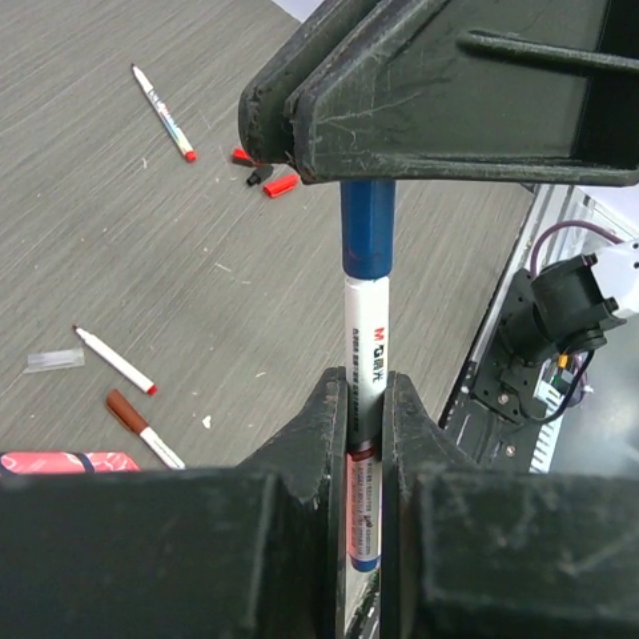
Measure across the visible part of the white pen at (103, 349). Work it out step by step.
Real size ≈ 8.7 cm
Edges: (75, 326), (155, 392)
Size in pixels = √((155 - 75)² + (392 - 326)²) = 104 px
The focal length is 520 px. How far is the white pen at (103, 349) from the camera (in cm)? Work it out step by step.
Distance from the camera = focal length × real size / size in pixels = 520 × 8.7 / 104 = 43.5 cm
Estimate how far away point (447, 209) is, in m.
0.665
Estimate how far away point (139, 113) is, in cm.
54.6
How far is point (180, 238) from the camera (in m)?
0.508
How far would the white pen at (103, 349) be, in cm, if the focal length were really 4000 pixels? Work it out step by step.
Distance from the camera = focal length × real size / size in pixels = 4000 × 8.7 / 104 = 334.6 cm
